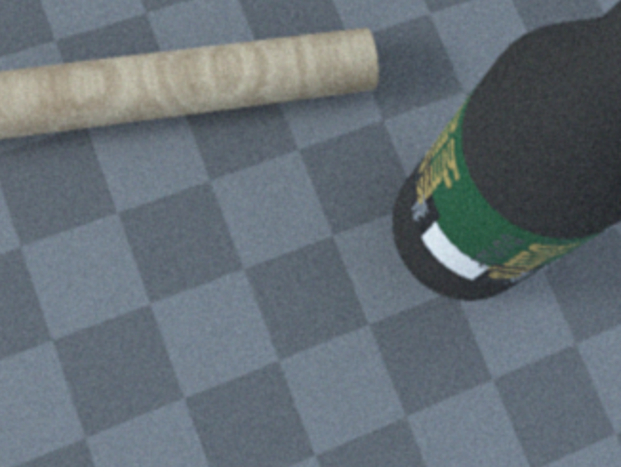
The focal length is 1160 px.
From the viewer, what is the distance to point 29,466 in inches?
16.59

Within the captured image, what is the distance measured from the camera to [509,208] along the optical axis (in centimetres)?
33.1

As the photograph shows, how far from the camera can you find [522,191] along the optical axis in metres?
0.316

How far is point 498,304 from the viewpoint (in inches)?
17.84

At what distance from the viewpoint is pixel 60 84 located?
1.396 ft

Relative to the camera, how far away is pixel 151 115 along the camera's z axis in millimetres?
438

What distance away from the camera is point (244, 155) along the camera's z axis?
454 millimetres

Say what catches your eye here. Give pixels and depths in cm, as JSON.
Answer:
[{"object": "bottle", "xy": [587, 115], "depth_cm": 28.5}]
